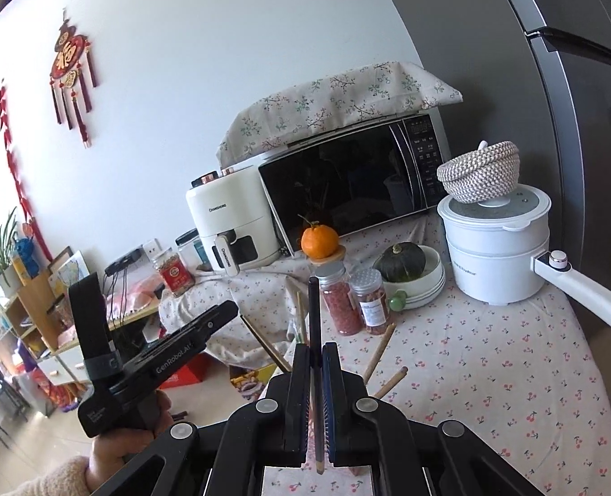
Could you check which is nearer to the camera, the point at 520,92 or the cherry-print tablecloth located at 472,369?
The cherry-print tablecloth located at 472,369
